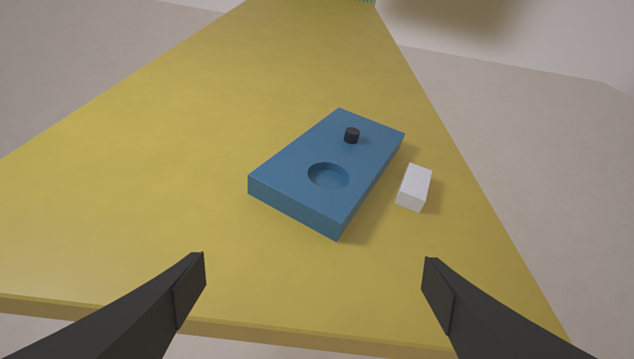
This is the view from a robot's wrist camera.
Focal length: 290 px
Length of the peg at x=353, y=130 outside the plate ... 14 mm
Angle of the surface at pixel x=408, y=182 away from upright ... 90 degrees
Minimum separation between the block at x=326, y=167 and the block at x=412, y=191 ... 23 mm
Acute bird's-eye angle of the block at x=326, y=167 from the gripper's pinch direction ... 61 degrees
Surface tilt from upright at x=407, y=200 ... 0 degrees
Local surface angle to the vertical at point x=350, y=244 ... 90 degrees
